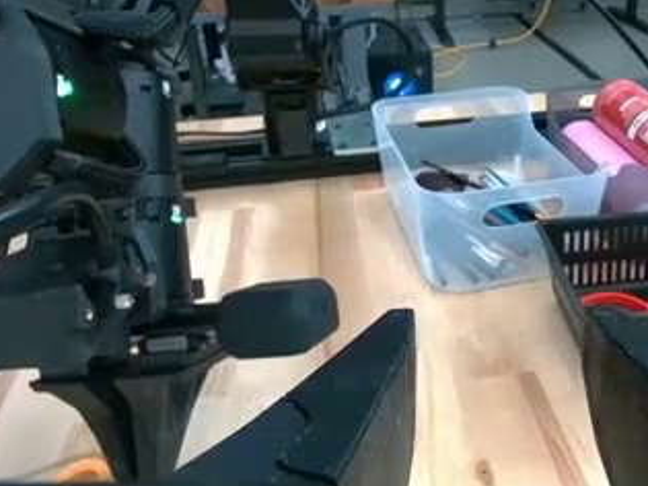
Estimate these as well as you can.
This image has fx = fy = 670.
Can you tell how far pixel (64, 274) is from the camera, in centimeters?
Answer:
25.8 cm
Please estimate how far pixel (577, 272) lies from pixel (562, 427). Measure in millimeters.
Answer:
131 mm
